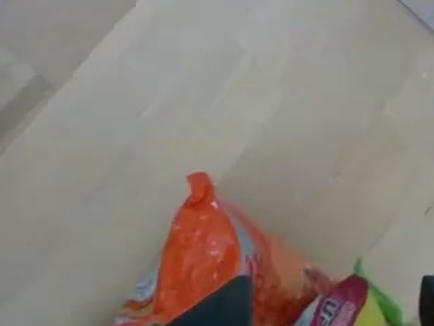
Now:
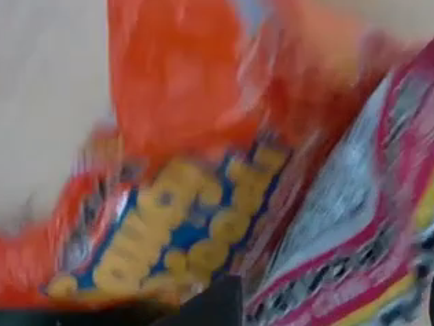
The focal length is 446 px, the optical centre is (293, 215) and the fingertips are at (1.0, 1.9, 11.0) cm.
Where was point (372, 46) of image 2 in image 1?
[310, 277]
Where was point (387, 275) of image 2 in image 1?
out of view
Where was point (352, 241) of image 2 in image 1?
out of view
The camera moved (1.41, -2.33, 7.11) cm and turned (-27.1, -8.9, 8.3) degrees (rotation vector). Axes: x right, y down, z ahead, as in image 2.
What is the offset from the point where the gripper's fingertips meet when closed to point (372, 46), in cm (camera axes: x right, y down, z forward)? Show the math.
Match in image 1: (310, 277)
Lens distortion: small
Without the rotation = (310, 277) rotated by (27.1, 8.9, -8.3) degrees = (377, 50)
Disparity in x = 377 - 372 = 5 px, too small to triangulate
Estimated depth: about 15.6 cm
Right of the camera = (x - centre x) * depth / focal length = (372 - 293) * 15.6 / 446 = 2.8 cm
Down from the camera = (y - centre y) * depth / focal length = (46 - 215) * 15.6 / 446 = -5.9 cm
Offset = (right, down, depth) - fingertips = (2.8, -5.9, 15.6) - (1.0, 1.9, 11.0) = (1.8, -7.8, 4.6) cm
Between the fingers? no
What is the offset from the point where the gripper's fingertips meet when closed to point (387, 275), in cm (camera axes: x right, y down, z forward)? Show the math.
Match in image 1: out of view, so can't triangulate
Estimated depth: about 12.6 cm
Right of the camera = (x - centre x) * depth / focal length = (387 - 293) * 12.6 / 446 = 2.7 cm
Down from the camera = (y - centre y) * depth / focal length = (275 - 215) * 12.6 / 446 = 1.7 cm
Offset = (right, down, depth) - fingertips = (2.7, 1.7, 12.6) - (1.0, 1.9, 11.0) = (1.7, -0.2, 1.6) cm
Between the fingers? no
